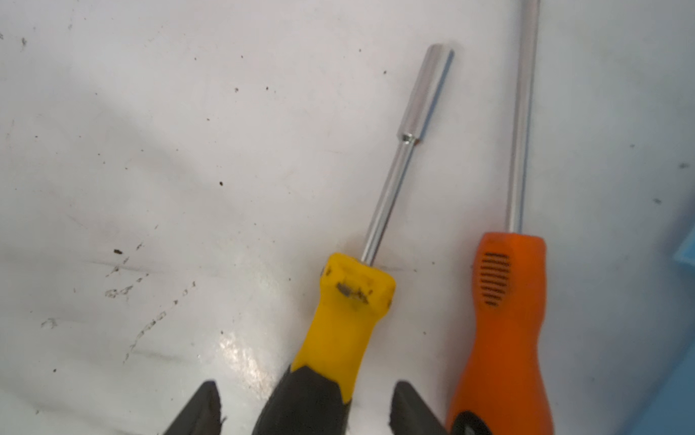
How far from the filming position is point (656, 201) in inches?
5.27

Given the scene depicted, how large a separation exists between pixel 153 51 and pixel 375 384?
15.9cm

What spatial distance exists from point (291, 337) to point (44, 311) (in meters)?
0.116

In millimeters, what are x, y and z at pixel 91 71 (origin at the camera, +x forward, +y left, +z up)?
(137, 114, 61)

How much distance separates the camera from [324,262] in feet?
0.448

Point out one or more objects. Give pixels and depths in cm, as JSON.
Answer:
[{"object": "yellow-and-black-handled nut driver", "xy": [348, 322], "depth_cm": 11.6}, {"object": "orange-handled screwdriver", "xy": [507, 344], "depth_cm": 11.7}]

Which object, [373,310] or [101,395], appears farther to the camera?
[101,395]

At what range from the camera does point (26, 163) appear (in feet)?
0.454

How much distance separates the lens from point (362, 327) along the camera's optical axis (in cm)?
11.6

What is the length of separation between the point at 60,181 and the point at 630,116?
0.229m

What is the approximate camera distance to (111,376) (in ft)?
0.460

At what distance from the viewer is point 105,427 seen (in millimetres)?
141

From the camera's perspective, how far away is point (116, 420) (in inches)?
5.55

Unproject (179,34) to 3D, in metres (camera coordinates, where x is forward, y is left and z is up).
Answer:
(0.135, 0.072, 0.073)

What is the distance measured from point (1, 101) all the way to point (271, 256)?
14.6 cm

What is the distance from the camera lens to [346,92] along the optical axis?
5.28 inches
